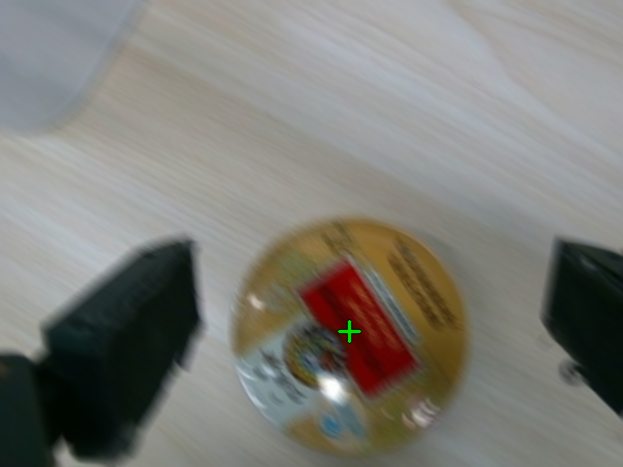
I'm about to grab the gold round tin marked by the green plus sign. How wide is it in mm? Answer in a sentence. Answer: In reality, the gold round tin marked by the green plus sign is 71 millimetres wide.
